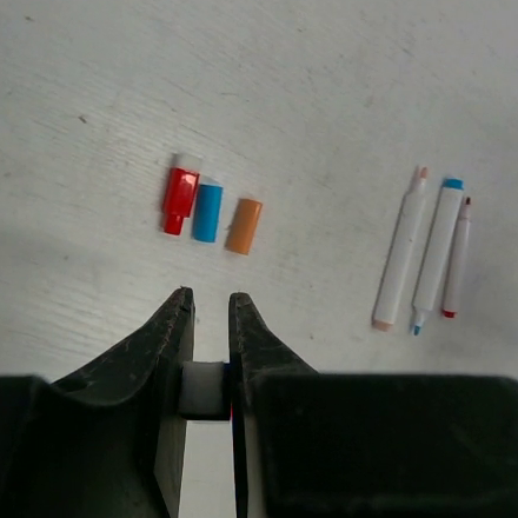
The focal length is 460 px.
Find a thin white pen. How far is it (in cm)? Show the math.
Location: (393, 281)
Endpoints: (381, 329), (422, 167)
Apparent size = √((422 - 381)² + (329 - 167)²) = 167 px
True size ≈ 11.2 cm
Distance = focal length × true size / apparent size = 460 × 11.2 / 167 = 30.9 cm
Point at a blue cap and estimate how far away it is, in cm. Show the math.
Location: (210, 192)
Endpoints: (203, 241), (210, 183)
Apparent size = √((210 - 203)² + (241 - 183)²) = 58 px
True size ≈ 3.1 cm
Distance = focal length × true size / apparent size = 460 × 3.1 / 58 = 24.6 cm
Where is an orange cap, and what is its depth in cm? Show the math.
Location: (250, 210)
Endpoints: (236, 252), (251, 200)
Apparent size = √((251 - 236)² + (252 - 200)²) = 54 px
True size ≈ 3.0 cm
Distance = focal length × true size / apparent size = 460 × 3.0 / 54 = 25.6 cm
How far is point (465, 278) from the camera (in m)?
0.348
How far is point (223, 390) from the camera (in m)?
0.106
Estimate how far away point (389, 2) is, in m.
0.277
